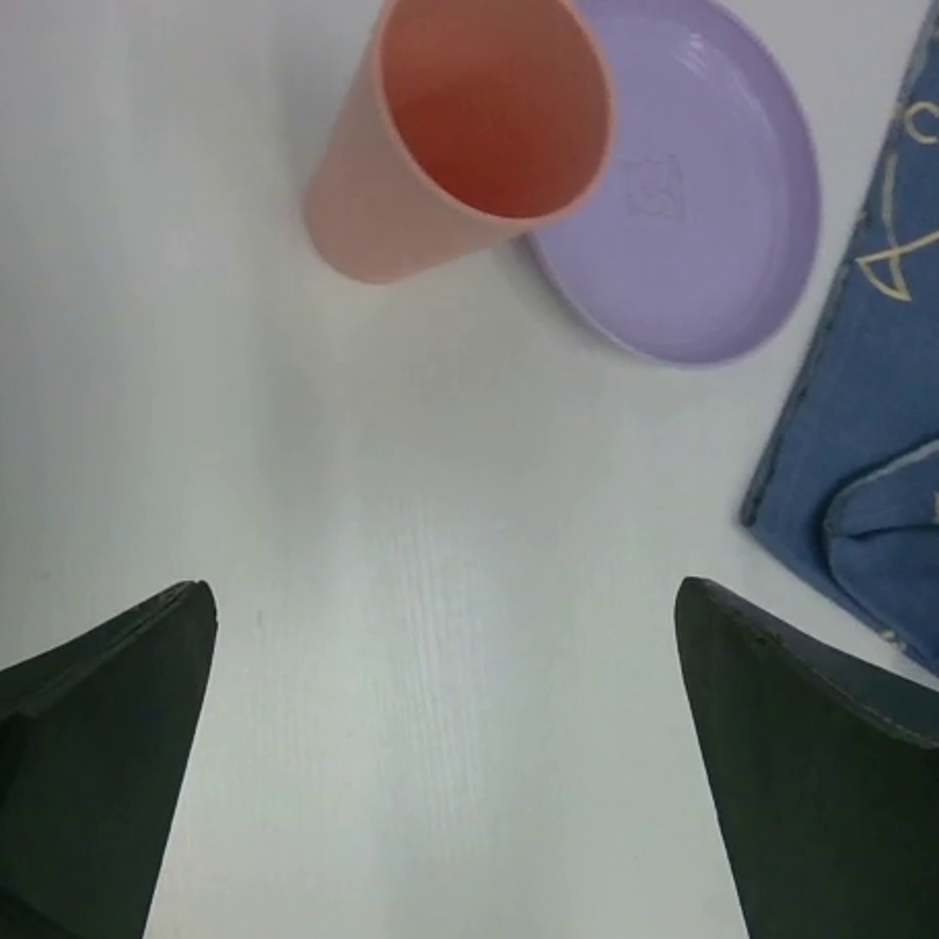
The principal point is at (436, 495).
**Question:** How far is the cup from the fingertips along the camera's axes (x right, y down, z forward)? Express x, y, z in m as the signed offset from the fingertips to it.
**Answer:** [0.014, -0.162, 0.163]

